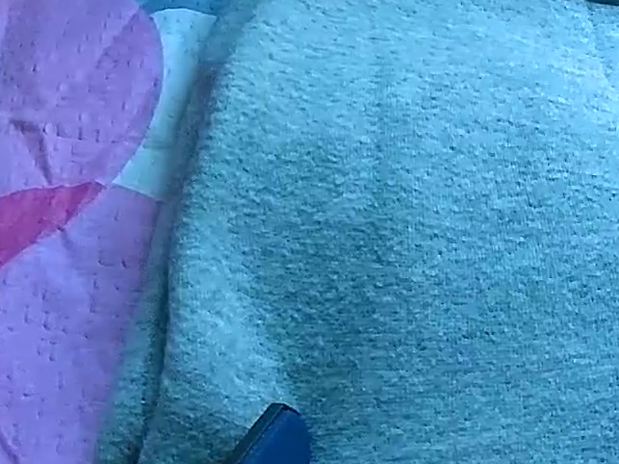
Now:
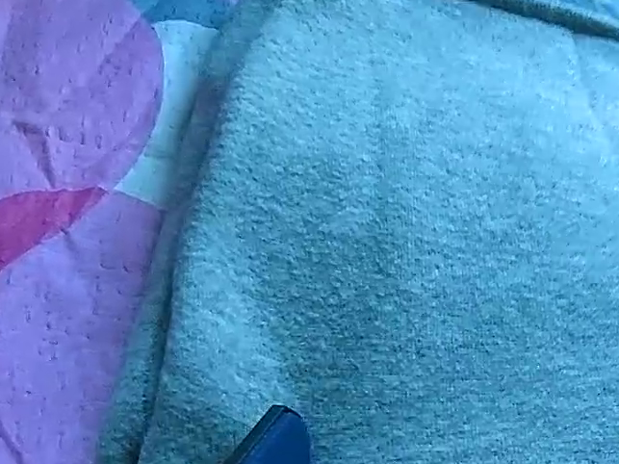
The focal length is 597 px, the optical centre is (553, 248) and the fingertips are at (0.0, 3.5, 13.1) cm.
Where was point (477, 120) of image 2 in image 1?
[484, 93]
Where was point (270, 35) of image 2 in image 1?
[262, 16]
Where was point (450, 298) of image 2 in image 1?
[453, 285]
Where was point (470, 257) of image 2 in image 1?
[475, 240]
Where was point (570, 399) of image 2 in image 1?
[580, 391]
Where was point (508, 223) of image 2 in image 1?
[517, 201]
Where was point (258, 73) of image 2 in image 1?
[249, 57]
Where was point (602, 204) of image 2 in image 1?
[617, 176]
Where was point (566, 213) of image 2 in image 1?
[579, 187]
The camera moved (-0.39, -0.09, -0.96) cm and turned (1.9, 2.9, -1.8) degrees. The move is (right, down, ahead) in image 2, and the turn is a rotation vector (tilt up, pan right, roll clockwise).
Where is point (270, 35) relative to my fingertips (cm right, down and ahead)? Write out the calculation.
Match in image 1: (262, 16)
Lens distortion: significant, but it mostly cancels in the depth
With the camera's turn undone = (262, 16) rotated by (-1.9, -2.9, 1.8) degrees = (235, 23)
Disparity in x = 235 - 270 = -35 px
Pixels from centre = 235 - 553 = -318 px
Depth = (focal length × move right - pixels from centre × move ahead) / disparity = (597 × (-0.39) - (-318) × (-0.96)) / (-35) = (-232.83 - 305.28) / (-35) = -538.11 / (-35) = 15.4 cm
Right of the camera ≈ -8.4 cm
Down from the camera ≈ -6.3 cm
Offset = (right, down, depth) - fingertips = (-8.4, -6.3, 15.4) - (0.0, 3.5, 13.1) = (-8.4, -9.8, 2.3) cm
Would the fingertips close on that exact spot? no
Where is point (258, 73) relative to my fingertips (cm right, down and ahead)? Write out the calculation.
Match in image 1: (249, 57)
Lens distortion: significant, but it mostly cancels in the depth
With the camera's turn undone = (249, 57) rotated by (-1.9, -2.9, 1.8) degrees = (219, 64)
Disparity in x = 219 - 258 = -39 px
Pixels from centre = 219 - 553 = -334 px
Depth = (focal length × move right - pixels from centre × move ahead) / disparity = (597 × (-0.39) - (-334) × (-0.96)) / (-39) = (-232.83 - 320.64) / (-39) = -553.47 / (-39) = 14.2 cm
Right of the camera ≈ -8.0 cm
Down from the camera ≈ -4.7 cm
Offset = (right, down, depth) - fingertips = (-8.0, -4.7, 14.2) - (0.0, 3.5, 13.1) = (-8.0, -8.2, 1.1) cm
Would the fingertips close on that exact spot? no
